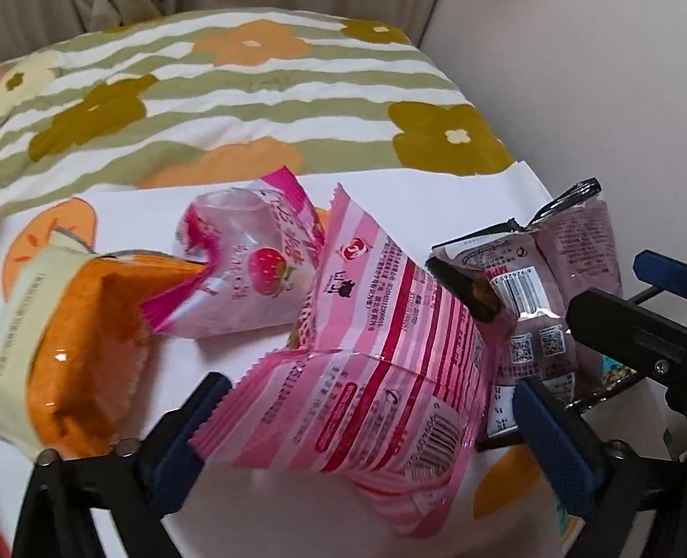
Q: How much is the distance from the surface at (x=402, y=114) to the surface at (x=252, y=477)?
A: 676 mm
Q: does the surface at (x=461, y=208) exceed 110 mm in distance from the camera
Return a boolean.
A: true
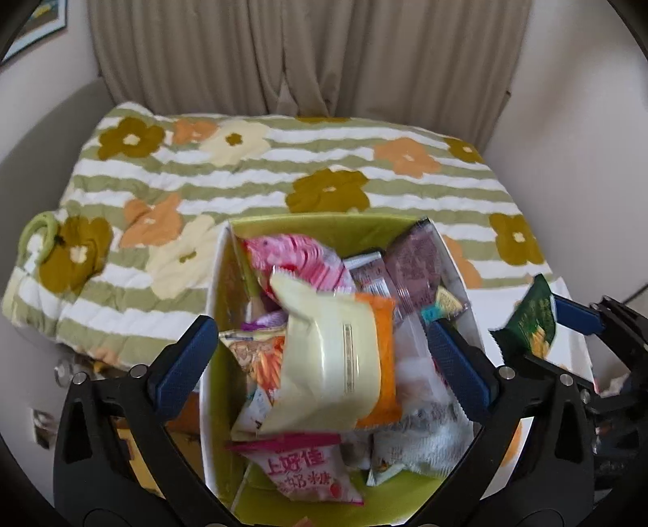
Q: How much is the distance from the surface at (x=264, y=125) to the surface at (x=148, y=330)?
A: 901 mm
Q: does the surface at (x=311, y=79) exceed 600 mm in distance from the camera
Return a boolean.
A: true
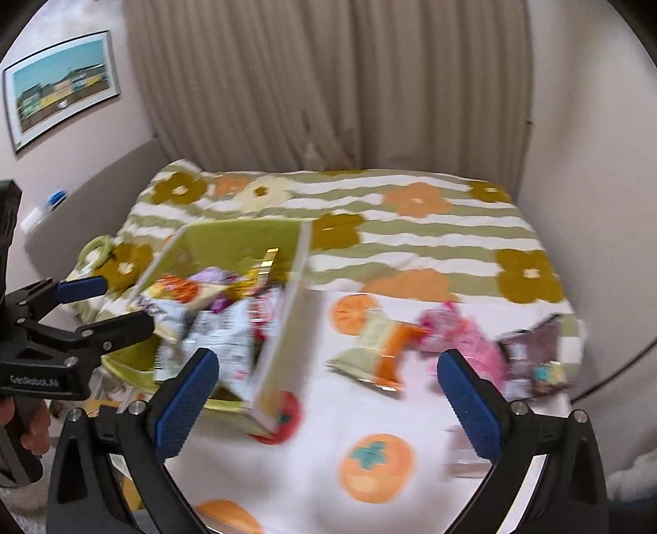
Q: How much is the distance from the surface at (x=501, y=363) to the surface at (x=162, y=410)?
A: 369 mm
Q: does the surface at (x=461, y=149) exceed 2000 mm in distance from the camera
Return a boolean.
A: false
